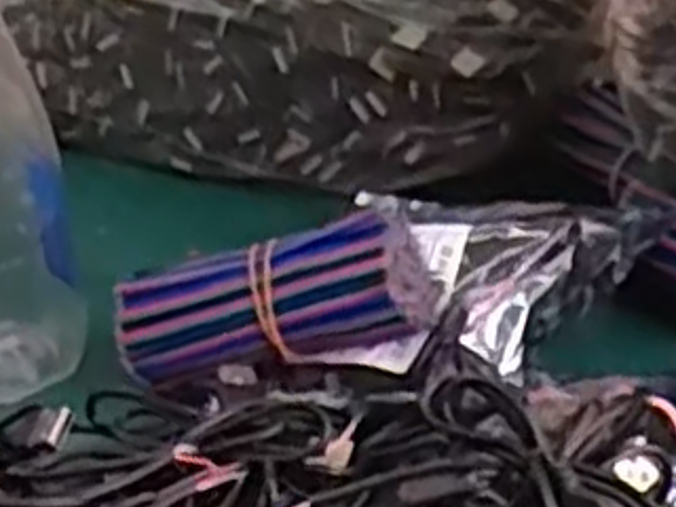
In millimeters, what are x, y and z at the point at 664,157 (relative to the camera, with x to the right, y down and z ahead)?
(114, -34, 497)

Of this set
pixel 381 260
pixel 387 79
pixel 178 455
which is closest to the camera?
pixel 178 455

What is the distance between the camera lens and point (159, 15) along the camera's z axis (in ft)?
1.999

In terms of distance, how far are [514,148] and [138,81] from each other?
6.66 inches

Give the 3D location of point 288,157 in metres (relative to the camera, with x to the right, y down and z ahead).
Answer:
(-0.021, -0.041, 0.595)

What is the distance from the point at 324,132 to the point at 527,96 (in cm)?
8.4

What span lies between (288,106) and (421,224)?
4.82 inches

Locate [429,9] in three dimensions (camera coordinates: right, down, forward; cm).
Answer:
(3.7, -9.8, 56.3)

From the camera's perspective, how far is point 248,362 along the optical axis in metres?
0.462

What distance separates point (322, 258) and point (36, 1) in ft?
0.826

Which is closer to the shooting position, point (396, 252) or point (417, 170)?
point (396, 252)

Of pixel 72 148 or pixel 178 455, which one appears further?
pixel 72 148

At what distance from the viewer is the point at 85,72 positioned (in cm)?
62.8

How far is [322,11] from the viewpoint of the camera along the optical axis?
0.565 meters

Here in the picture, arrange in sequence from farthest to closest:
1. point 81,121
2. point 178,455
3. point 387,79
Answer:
1. point 81,121
2. point 387,79
3. point 178,455

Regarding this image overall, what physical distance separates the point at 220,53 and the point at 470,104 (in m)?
0.109

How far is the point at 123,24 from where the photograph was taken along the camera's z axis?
619 millimetres

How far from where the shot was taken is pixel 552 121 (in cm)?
57.5

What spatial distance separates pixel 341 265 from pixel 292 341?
0.100 ft

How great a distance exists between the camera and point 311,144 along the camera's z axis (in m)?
0.589

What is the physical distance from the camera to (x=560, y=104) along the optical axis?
0.578 m

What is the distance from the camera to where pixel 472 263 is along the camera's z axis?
0.480m

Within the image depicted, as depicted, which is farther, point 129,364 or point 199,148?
point 199,148
